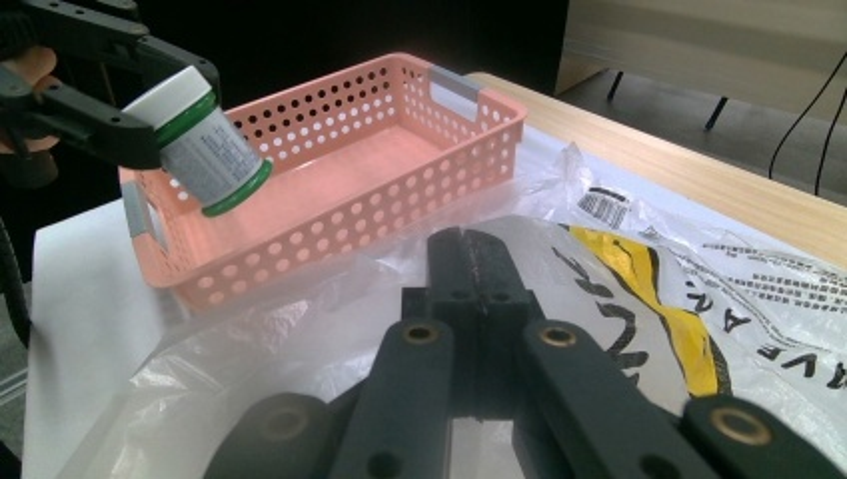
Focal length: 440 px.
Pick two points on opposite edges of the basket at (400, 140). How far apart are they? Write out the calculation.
Physical size ~ 29.6 cm
Edge pixels: (133, 242), (503, 97)
Size in pixels = sqrt((503 - 133)**2 + (242 - 97)**2) = 397 px
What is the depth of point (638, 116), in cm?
172.9
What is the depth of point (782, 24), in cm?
110.7
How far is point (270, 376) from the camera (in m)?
0.283
